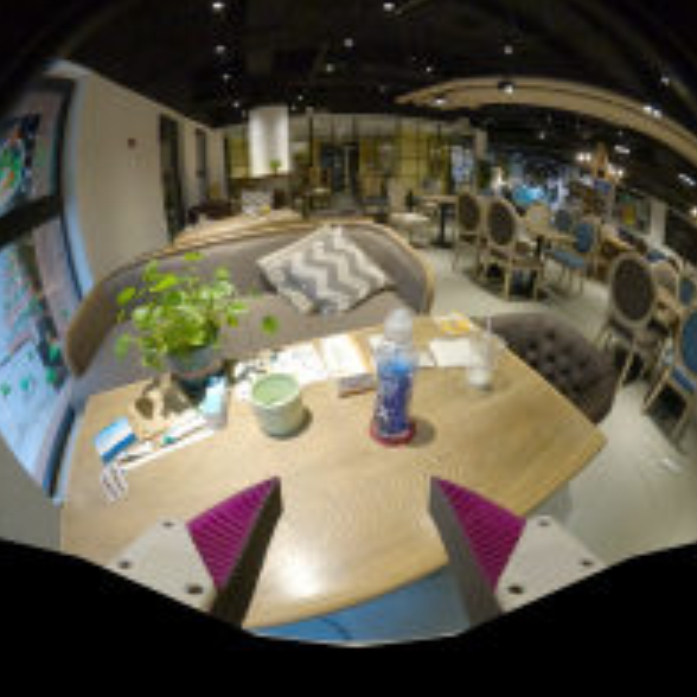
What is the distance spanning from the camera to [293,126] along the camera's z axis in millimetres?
4876

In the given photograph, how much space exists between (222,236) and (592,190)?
23.762 feet

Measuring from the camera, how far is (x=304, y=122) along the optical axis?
16.025 feet

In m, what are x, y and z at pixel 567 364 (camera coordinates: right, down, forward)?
(0.813, 0.049, 0.947)

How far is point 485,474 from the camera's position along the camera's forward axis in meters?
0.47

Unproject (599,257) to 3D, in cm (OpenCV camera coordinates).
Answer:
(400.7, -154.1, 358.0)

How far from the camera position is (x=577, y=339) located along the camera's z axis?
3.035 feet

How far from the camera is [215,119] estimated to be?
4141 millimetres

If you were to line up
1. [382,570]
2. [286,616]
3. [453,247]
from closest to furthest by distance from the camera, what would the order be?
[286,616], [382,570], [453,247]

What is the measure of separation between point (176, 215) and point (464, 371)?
4.27 metres

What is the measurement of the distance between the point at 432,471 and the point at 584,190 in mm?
7511

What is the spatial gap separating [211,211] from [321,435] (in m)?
3.71

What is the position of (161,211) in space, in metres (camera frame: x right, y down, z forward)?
(-2.143, -1.597, 2.820)

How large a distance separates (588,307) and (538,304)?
2.721 feet

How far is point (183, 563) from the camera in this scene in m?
0.07

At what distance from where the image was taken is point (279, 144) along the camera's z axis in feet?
13.84

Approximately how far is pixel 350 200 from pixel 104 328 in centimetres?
577.9

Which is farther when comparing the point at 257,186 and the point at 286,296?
the point at 257,186

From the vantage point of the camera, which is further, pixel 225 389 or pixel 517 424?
pixel 225 389

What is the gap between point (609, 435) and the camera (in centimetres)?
127.9

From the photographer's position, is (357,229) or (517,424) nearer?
(517,424)

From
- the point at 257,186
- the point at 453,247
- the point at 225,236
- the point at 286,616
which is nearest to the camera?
the point at 286,616

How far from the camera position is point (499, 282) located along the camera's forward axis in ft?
10.36
